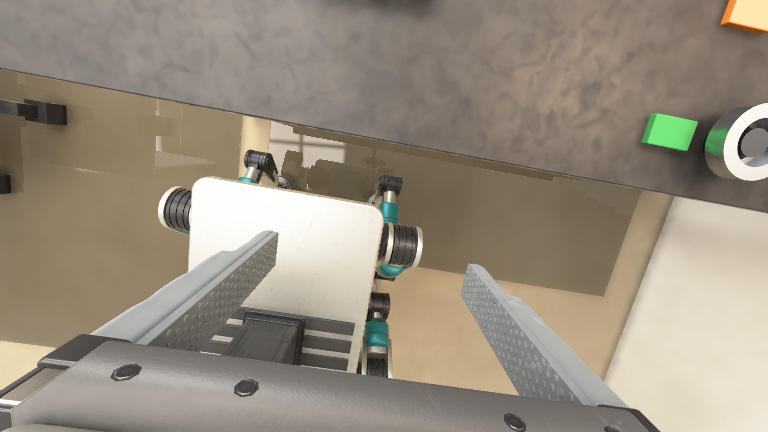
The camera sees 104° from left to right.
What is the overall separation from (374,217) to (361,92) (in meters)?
0.24

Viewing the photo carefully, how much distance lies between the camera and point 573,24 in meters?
0.38

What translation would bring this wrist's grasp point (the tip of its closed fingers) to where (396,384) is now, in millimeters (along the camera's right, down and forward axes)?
(11, 7, -134)

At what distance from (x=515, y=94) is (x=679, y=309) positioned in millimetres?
1273

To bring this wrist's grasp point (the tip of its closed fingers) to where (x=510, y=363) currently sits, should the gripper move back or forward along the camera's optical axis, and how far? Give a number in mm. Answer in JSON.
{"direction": "back", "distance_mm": 70}

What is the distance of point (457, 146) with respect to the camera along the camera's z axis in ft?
1.35

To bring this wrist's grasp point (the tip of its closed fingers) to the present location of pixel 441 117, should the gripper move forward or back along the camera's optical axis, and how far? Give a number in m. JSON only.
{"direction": "forward", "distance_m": 0.198}

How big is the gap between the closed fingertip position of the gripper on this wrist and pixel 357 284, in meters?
0.40

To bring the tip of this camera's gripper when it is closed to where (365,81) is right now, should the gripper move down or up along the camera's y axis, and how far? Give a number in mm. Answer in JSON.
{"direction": "up", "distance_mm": 208}

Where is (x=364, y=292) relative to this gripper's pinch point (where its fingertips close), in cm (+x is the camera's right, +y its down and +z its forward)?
(-3.1, 11.9, 39.2)

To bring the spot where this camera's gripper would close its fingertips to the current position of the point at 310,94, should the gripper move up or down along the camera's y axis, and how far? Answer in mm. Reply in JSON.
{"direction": "up", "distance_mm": 192}

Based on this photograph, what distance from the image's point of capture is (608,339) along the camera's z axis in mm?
1337

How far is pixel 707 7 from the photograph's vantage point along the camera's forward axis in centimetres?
38.5

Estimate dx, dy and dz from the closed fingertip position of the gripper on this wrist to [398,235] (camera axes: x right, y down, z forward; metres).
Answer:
(0.039, 0.009, 0.441)

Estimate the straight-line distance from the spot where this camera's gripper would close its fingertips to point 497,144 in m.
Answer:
0.30

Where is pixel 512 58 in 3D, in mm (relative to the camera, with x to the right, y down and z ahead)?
(167, -205, 391)

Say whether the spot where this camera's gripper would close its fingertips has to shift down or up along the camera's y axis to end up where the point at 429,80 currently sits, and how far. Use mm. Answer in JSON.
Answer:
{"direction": "up", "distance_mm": 210}

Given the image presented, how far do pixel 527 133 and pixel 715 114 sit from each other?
0.26 m

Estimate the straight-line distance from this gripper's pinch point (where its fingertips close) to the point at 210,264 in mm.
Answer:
100

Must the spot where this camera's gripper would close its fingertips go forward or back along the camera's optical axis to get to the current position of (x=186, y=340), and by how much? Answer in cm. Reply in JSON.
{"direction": "back", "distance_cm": 10.2}
